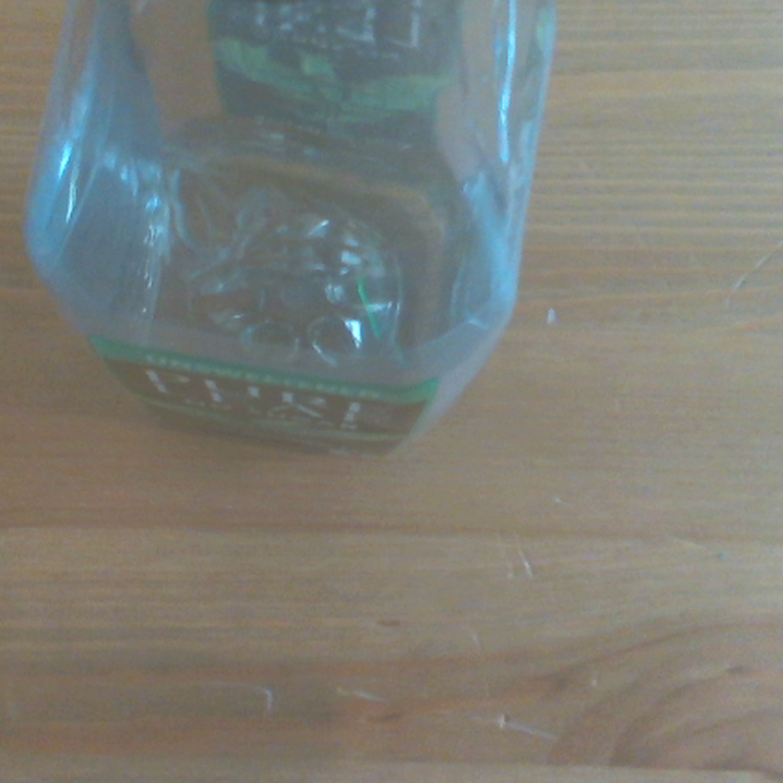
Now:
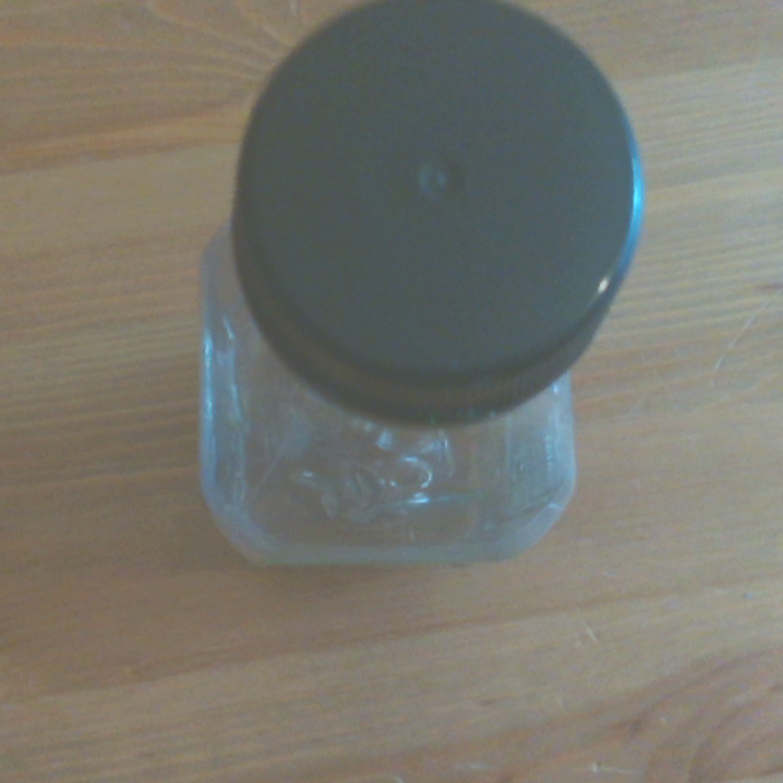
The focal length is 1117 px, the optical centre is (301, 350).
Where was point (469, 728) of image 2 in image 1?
[362, 649]
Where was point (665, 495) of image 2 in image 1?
[646, 423]
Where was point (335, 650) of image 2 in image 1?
[222, 532]
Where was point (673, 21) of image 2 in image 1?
out of view
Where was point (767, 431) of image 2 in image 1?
[782, 370]
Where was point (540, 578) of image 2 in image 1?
[479, 493]
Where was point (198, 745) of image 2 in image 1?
[41, 611]
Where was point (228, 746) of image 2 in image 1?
[75, 619]
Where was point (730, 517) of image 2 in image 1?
[719, 462]
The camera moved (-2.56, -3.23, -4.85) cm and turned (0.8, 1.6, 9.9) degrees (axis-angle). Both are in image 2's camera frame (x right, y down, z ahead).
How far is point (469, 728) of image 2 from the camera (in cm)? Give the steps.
In image 1: (362, 649)
Lens distortion: small
Without the rotation = (362, 649) rotated by (-0.8, -1.6, -9.9) degrees = (383, 653)
Parallax in x = 383 - 469 = -86 px
Pixels from centre = 383 - 301 = 82 px
Depth = (focal length * move right - pixels from centre * move ahead) / parallax = (1117 * (-2.56) - 82 * (-4.85)) / (-86) = (-2859.52 - (-397.7)) / (-86) = -2461.82 / (-86) = 28.6 cm
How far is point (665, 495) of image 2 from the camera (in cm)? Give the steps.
In image 1: (646, 423)
Lens distortion: small
Without the rotation = (646, 423) rotated by (-0.8, -1.6, -9.9) degrees = (621, 381)
Parallax in y = 381 - 495 = -114 px
Pixels from centre = 381 - 350 = 31 px
Depth = (focal length * move down - pixels from centre * move ahead) / parallax = (1117 * (-3.23) - 31 * (-4.85)) / (-114) = (-3607.91 - (-150.35)) / (-114) = -3457.56 / (-114) = 30.3 cm
